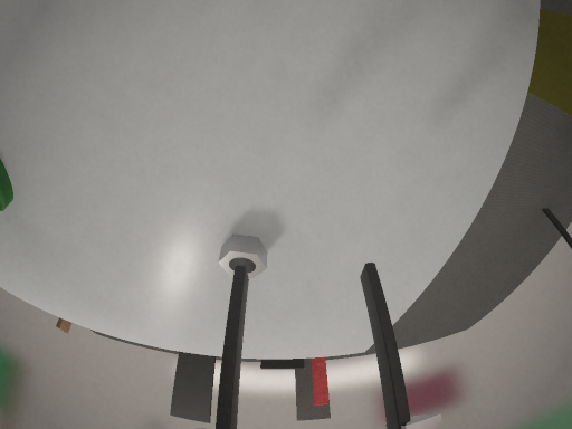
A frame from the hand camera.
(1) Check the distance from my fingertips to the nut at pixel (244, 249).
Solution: 5.8 cm
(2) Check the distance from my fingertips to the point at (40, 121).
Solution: 21.9 cm
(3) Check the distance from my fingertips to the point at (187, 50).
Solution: 12.9 cm
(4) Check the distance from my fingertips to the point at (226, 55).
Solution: 11.7 cm
